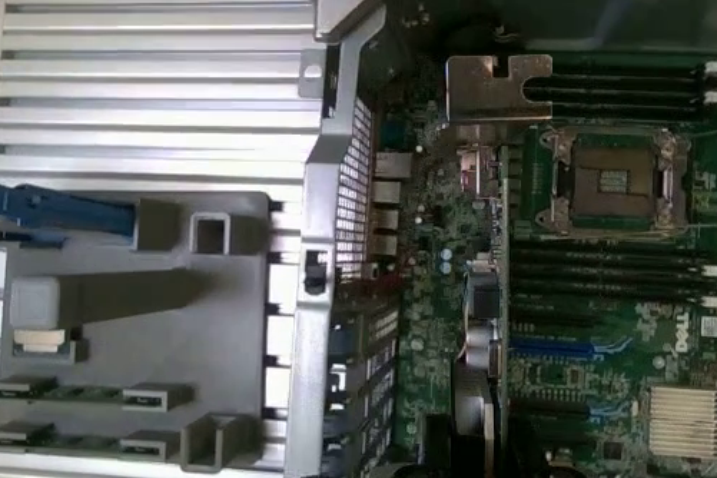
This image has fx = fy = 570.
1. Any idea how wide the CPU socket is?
about 8.6 centimetres
